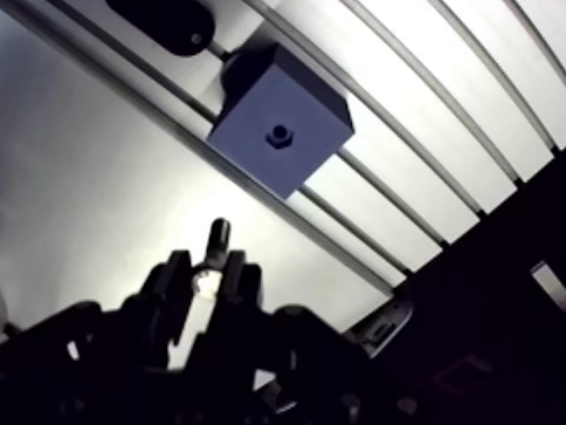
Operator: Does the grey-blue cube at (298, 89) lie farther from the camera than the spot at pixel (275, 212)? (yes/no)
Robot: no
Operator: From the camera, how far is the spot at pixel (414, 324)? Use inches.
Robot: about 73.8 inches
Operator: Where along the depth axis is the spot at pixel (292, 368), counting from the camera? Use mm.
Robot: about 122 millimeters
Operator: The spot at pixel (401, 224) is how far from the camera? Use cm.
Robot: about 42.8 centimeters
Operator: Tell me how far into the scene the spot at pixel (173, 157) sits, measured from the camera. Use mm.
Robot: about 387 millimeters
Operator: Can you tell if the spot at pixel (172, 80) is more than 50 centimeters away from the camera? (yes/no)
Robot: no
